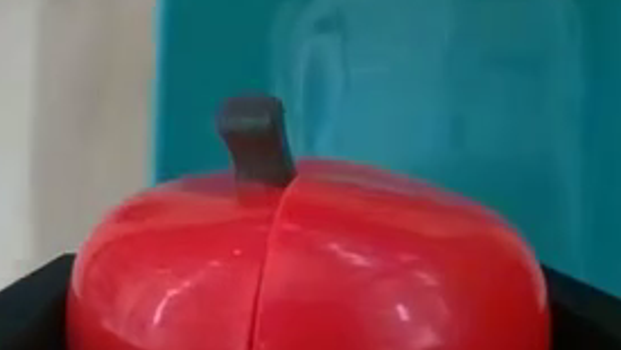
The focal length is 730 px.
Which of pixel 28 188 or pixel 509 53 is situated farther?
pixel 28 188

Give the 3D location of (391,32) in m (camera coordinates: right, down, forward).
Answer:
(0.021, -0.038, 0.199)

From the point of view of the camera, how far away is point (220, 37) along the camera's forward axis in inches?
6.73

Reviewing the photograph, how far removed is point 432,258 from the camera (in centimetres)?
7.5

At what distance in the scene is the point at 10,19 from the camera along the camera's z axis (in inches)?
8.96

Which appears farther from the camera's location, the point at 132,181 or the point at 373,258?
the point at 132,181

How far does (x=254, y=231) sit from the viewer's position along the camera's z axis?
0.246ft

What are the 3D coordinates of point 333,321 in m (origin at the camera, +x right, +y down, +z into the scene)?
(0.002, 0.014, 0.069)

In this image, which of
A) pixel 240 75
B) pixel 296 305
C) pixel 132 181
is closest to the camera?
pixel 296 305

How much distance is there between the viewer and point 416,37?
198 mm

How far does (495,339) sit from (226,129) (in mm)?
35

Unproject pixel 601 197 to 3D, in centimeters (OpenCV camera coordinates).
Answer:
(6.9, 0.5, 18.3)

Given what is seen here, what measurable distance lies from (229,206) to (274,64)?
0.409 feet

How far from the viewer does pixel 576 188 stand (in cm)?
18.9

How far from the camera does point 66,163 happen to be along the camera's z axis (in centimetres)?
22.1

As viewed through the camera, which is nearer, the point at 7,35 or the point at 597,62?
the point at 597,62

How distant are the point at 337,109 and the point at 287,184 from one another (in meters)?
0.121

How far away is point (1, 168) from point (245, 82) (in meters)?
0.094

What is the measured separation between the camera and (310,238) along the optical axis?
0.243 feet

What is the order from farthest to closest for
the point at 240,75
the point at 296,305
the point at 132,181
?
the point at 132,181 → the point at 240,75 → the point at 296,305

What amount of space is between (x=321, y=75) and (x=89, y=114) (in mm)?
74

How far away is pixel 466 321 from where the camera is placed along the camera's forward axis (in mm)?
73

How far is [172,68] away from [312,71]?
59mm
